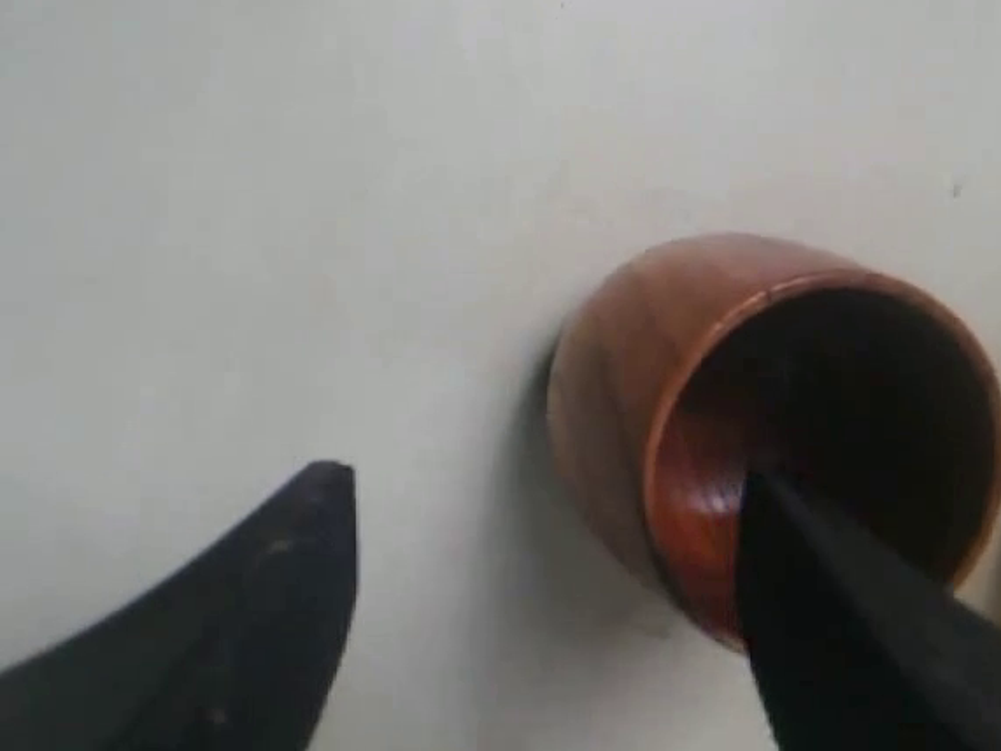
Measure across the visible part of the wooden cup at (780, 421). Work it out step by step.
Real size ≈ 7.7 cm
Endpoints: (571, 484), (986, 361)
Apparent size = √((986 − 571)² + (484 − 361)²) = 433 px
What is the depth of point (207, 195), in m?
0.19
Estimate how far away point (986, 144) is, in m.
0.23
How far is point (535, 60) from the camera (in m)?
0.20
